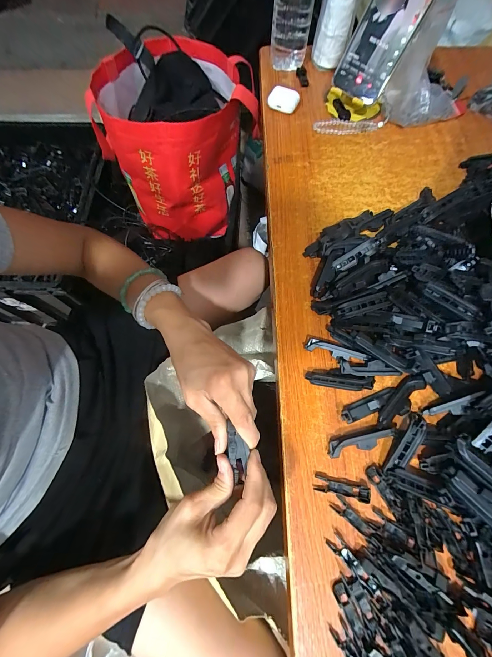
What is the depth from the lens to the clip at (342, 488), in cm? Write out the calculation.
Edges: (315, 479), (370, 493)
Physical span across the line of sight ~ 5.6 cm
Span in the image = sqrt((370 - 315)**2 + (493 - 479)**2) = 57 px
Focal length ~ 280 px
Distance = focal length * physical span / span in the image = 280 * 5.6 / 57 = 27.5 cm
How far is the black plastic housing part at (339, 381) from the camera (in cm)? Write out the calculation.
Edges: (304, 377), (373, 385)
Physical span across the line of sight ~ 7.8 cm
Span in the image = sqrt((373 - 304)**2 + (385 - 377)**2) = 69 px
Distance = focal length * physical span / span in the image = 280 * 7.8 / 69 = 31.7 cm
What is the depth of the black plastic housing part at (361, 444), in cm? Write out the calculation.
Edges: (328, 449), (394, 434)
Physical span across the line of sight ~ 7.0 cm
Span in the image = sqrt((394 - 328)**2 + (449 - 434)**2) = 68 px
Distance = focal length * physical span / span in the image = 280 * 7.0 / 68 = 28.8 cm
